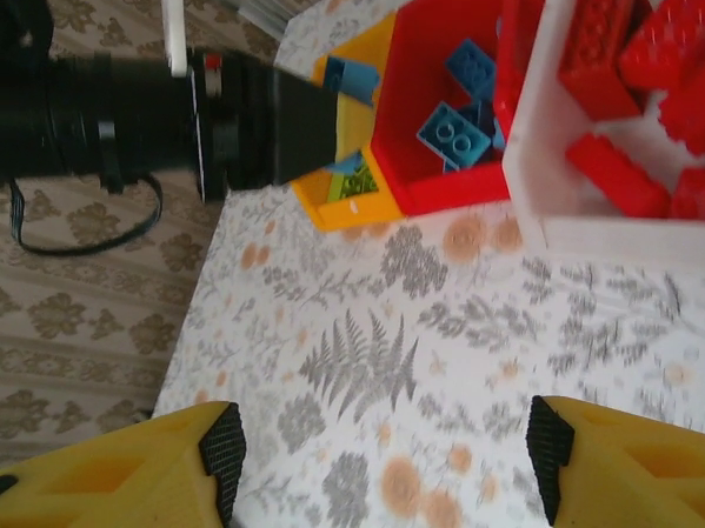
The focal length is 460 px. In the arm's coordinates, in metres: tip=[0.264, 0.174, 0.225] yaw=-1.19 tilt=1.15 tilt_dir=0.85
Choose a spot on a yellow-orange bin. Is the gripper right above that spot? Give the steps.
Yellow-orange bin: pixel (341, 211)
Spot straight below the gripper: (687, 461)
Gap right in the image ≈ -0.212 m
Gap up in the image ≈ 0.227 m
Image right, in the arm's axes = (cos(yaw), sin(yaw)) = (cos(-1.19), sin(-1.19)) = (0.372, -0.928)
Image up, in the arm's axes = (-sin(yaw), cos(yaw)) = (0.928, 0.372)
Move = gap right * image right + gap up * image up = -0.212 * (0.372, -0.928) + 0.227 * (0.928, 0.372) = (0.132, 0.281) m
New position = tip + move = (0.264, 0.174) + (0.132, 0.281) = (0.396, 0.455) m
Length of the move = sqrt(0.132^2 + 0.281^2) = 0.310 m
Lined up (within 0.02 m)? 0.310 >= 0.02, so no
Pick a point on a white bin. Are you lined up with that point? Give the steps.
White bin: pixel (612, 240)
Spot straight below the gripper: (687, 461)
Gap right in the image ≈ 0.007 m, after correcting for the viewing angle (in raw pixels, the point is left of the landing spot)
Gap up in the image ≈ 0.106 m
Image right, in the arm's axes = (cos(yaw), sin(yaw)) = (cos(-1.19), sin(-1.19)) = (0.372, -0.928)
Image up, in the arm's axes = (-sin(yaw), cos(yaw)) = (0.928, 0.372)
Move = gap right * image right + gap up * image up = 0.007 * (0.372, -0.928) + 0.106 * (0.928, 0.372) = (0.101, 0.033) m
New position = tip + move = (0.264, 0.174) + (0.101, 0.033) = (0.365, 0.207) m
Length of the move = sqrt(0.101^2 + 0.033^2) = 0.106 m
Lined up (within 0.02 m)? 0.106 >= 0.02, so no
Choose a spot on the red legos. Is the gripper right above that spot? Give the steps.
Red legos: pixel (600, 40)
Spot straight below the gripper: (687, 461)
Gap right in the image ≈ 0.039 m, after correcting for the viewing angle (in raw pixels, the point is left of the landing spot)
Gap up in the image ≈ 0.216 m
Image right, in the arm's axes = (cos(yaw), sin(yaw)) = (cos(-1.19), sin(-1.19)) = (0.372, -0.928)
Image up, in the arm's axes = (-sin(yaw), cos(yaw)) = (0.928, 0.372)
Move = gap right * image right + gap up * image up = 0.039 * (0.372, -0.928) + 0.216 * (0.928, 0.372) = (0.215, 0.044) m
New position = tip + move = (0.264, 0.174) + (0.215, 0.044) = (0.479, 0.218) m
Length of the move = sqrt(0.215^2 + 0.044^2) = 0.219 m
Lined up (within 0.02 m)? 0.219 >= 0.02, so no
